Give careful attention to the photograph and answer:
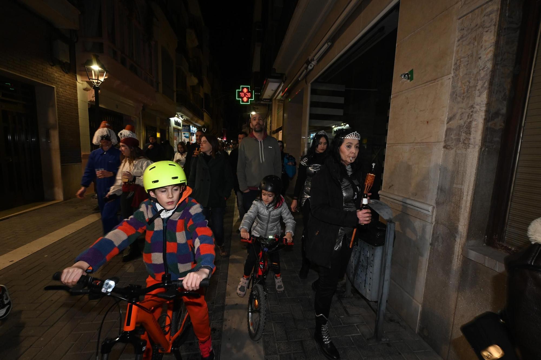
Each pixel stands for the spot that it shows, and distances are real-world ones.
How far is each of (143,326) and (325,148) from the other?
140 inches

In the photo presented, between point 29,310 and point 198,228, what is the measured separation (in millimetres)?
2955

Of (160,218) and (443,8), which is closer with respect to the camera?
(160,218)

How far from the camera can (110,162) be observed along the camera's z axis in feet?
14.4

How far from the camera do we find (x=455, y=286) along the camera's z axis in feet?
7.59

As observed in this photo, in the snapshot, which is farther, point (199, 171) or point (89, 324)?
point (199, 171)

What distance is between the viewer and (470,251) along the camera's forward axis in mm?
2160

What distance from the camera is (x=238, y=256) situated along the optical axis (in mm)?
4598

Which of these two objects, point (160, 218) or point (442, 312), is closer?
point (160, 218)

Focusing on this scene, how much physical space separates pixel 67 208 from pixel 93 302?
6105 millimetres

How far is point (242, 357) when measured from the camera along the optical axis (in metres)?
2.44

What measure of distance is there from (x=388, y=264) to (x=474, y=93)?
177cm

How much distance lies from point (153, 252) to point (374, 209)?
2050 millimetres

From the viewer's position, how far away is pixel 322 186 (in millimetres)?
2381

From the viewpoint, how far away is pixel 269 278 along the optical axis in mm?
3943

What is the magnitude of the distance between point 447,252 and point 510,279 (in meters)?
1.59

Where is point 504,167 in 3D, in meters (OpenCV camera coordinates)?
(2.07, -0.11, 2.14)

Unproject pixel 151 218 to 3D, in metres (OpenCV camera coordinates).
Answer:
(-0.94, 0.30, 1.90)

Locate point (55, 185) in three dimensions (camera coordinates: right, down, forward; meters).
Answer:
(-7.68, 0.20, 8.63)

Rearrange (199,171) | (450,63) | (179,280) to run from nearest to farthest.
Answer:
(179,280) → (450,63) → (199,171)

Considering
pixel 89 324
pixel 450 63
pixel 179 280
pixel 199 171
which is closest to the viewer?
pixel 179 280

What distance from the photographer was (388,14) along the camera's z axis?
3.86m

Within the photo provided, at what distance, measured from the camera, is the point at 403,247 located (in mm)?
2990
